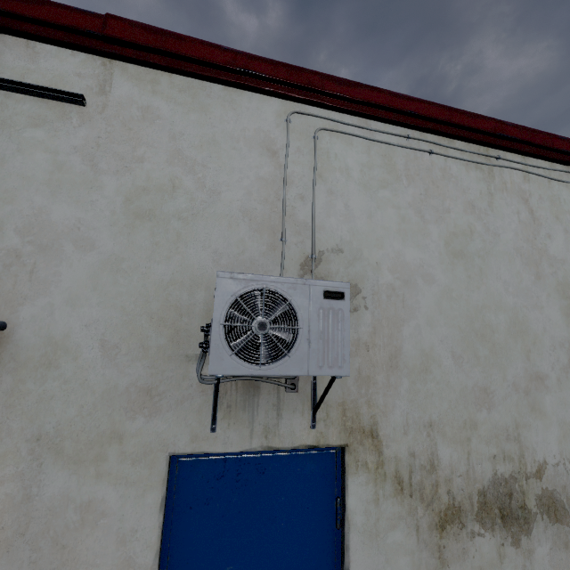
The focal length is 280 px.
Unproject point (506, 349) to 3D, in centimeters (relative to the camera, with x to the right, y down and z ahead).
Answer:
(187, 54, 240)

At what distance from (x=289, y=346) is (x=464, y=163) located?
2.45m

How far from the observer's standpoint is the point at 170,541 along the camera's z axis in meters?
1.67

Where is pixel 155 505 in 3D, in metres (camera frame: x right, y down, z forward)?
(-0.74, 1.26, 1.63)

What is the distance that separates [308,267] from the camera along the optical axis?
211 centimetres

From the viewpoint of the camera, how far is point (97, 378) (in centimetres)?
167

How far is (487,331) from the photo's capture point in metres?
2.39

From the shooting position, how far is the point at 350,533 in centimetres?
185

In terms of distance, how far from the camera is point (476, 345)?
7.68 feet

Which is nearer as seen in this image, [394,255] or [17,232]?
[17,232]

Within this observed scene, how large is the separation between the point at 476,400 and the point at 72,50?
3925 mm

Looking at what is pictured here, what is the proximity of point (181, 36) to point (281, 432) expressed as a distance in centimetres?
289

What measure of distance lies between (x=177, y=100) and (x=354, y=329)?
2.13 m

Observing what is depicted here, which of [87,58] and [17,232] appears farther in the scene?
[87,58]

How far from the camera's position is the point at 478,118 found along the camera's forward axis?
106 inches

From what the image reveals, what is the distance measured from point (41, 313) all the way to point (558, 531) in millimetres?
4002

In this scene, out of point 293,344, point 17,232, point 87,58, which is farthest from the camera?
point 87,58

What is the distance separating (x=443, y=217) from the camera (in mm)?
2492

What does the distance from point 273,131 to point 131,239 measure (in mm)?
1343

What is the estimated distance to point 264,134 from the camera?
87.2 inches

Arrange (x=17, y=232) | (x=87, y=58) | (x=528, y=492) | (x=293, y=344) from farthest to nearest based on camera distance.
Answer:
(x=528, y=492) → (x=87, y=58) → (x=17, y=232) → (x=293, y=344)

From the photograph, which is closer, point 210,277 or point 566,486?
point 210,277

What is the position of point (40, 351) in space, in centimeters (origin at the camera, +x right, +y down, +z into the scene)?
(-139, 38, 163)
